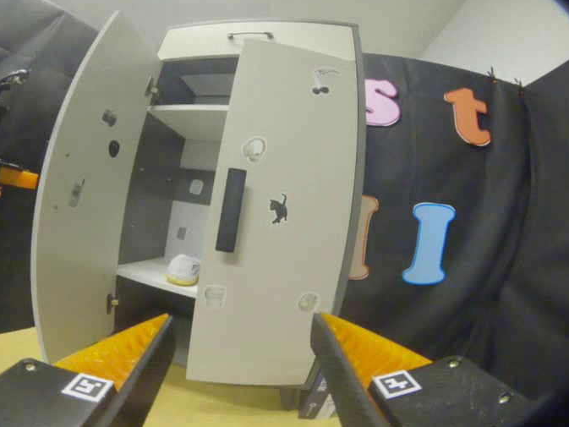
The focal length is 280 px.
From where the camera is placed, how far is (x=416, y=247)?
867 mm

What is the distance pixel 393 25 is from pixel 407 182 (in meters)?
1.755

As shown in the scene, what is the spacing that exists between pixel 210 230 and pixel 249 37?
54.2cm

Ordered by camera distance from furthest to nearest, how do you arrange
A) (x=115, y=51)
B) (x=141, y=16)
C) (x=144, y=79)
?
(x=141, y=16), (x=144, y=79), (x=115, y=51)

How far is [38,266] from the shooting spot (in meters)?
0.288

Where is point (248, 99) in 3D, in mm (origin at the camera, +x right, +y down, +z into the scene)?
(-62, -241, 459)

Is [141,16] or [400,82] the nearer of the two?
[400,82]

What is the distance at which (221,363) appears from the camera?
1.493 feet

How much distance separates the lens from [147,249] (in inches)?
27.81

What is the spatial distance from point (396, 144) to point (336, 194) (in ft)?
1.864

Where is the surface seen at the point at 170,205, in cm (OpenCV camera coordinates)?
(-36.7, -2.7, 81.7)

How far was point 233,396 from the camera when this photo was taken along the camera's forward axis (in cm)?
52.6

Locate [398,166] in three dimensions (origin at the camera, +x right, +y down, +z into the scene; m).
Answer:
(0.414, -0.182, 0.898)

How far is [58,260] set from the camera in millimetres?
338

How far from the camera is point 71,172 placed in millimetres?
348

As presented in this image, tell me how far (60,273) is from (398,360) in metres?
0.506

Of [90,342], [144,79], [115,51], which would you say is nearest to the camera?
[115,51]

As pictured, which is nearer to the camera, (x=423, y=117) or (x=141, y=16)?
(x=423, y=117)

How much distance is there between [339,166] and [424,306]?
728mm

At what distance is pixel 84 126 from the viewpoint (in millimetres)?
352

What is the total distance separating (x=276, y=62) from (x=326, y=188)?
11.94 inches

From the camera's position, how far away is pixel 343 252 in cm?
49.8

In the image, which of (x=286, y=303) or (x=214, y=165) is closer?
(x=286, y=303)
